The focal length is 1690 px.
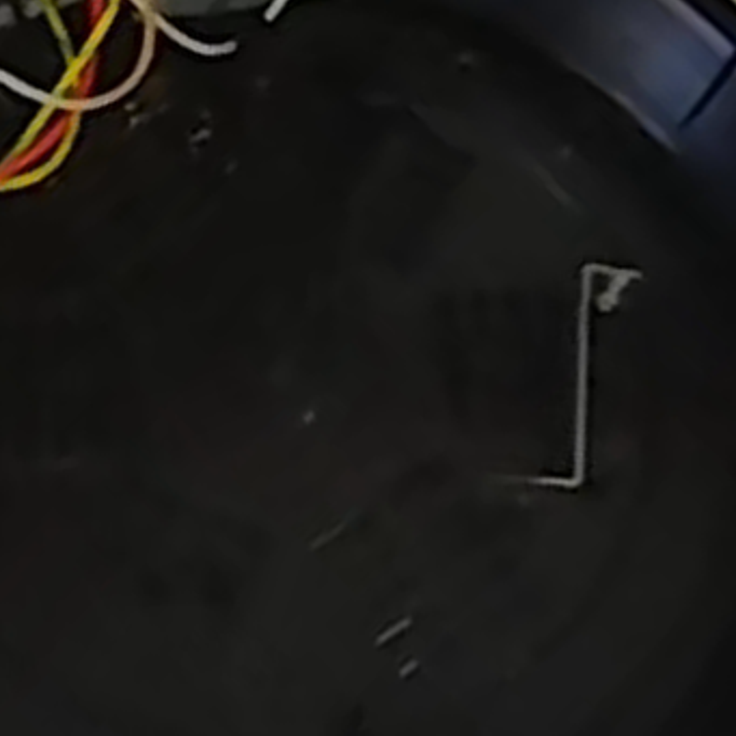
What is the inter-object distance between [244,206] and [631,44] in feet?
0.330

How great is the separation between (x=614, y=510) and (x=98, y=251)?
0.425 ft

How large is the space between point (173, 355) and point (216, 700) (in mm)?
79

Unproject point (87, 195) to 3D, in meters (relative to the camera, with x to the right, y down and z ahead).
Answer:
(-0.066, -0.040, 0.392)

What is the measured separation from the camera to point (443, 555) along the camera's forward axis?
1.171ft

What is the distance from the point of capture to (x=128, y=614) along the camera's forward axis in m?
0.347

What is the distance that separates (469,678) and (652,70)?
6.09 inches

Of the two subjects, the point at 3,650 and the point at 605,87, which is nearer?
the point at 3,650

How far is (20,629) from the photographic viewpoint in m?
0.345

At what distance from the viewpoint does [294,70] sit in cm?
40.8

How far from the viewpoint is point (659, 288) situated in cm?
39.3

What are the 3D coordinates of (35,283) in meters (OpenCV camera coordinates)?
(-0.075, -0.019, 0.379)

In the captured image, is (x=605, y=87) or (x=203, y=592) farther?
(x=605, y=87)

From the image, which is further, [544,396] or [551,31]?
[551,31]

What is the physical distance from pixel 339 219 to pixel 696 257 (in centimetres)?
8.3

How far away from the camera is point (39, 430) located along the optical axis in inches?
14.27

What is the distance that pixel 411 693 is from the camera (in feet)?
1.133

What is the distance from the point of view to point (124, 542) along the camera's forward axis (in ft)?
1.160

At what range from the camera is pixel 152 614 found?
347mm

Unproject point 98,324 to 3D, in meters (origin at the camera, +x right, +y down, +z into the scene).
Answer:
(-0.061, -0.010, 0.377)
